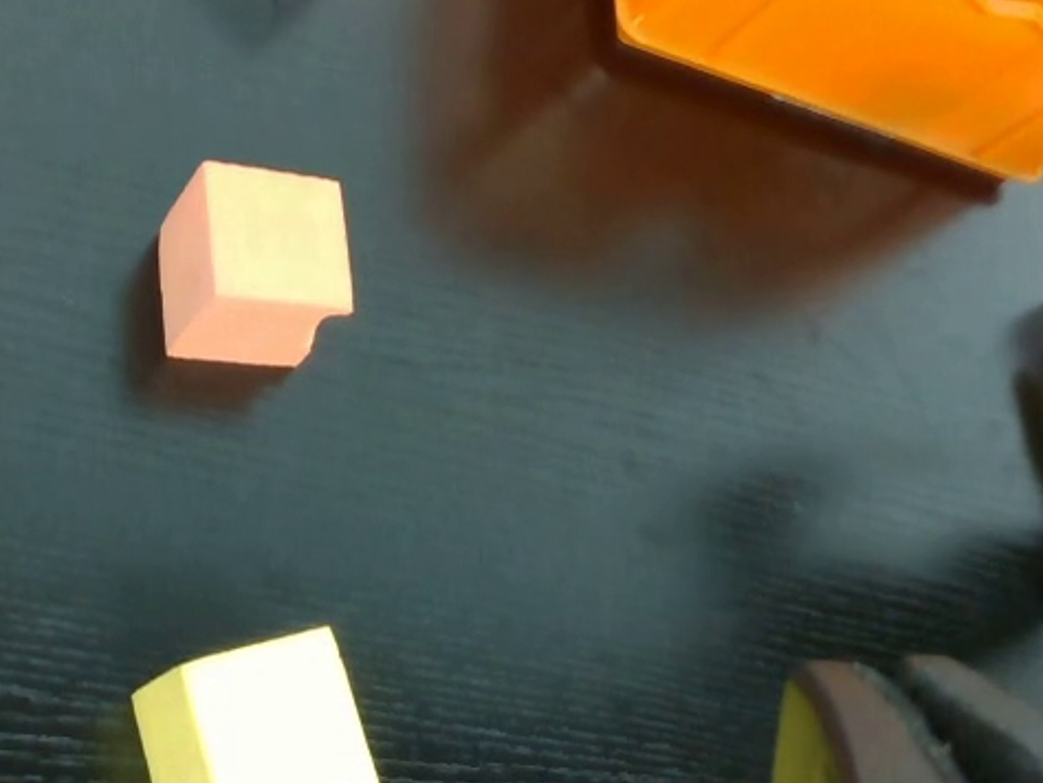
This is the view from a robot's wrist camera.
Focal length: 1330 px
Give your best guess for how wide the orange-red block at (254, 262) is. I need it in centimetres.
Around 5.2 centimetres across.
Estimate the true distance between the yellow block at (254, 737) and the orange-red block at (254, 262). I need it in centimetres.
~11.3 centimetres
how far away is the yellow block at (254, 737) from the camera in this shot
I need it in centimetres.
Depth: 28.2 centimetres.
